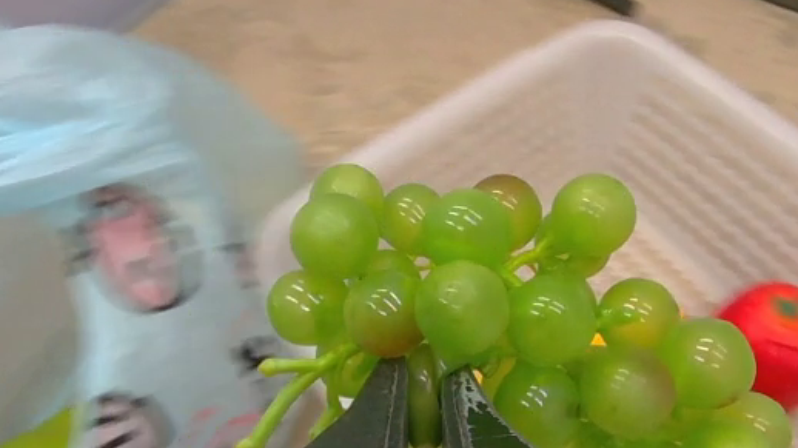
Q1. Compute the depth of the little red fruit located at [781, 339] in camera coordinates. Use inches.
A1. 12.6 inches.

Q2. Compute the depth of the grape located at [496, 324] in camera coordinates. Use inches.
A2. 4.9 inches.

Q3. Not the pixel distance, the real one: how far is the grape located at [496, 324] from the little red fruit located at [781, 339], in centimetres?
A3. 25.2 centimetres.

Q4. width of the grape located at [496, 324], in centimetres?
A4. 1.8 centimetres.

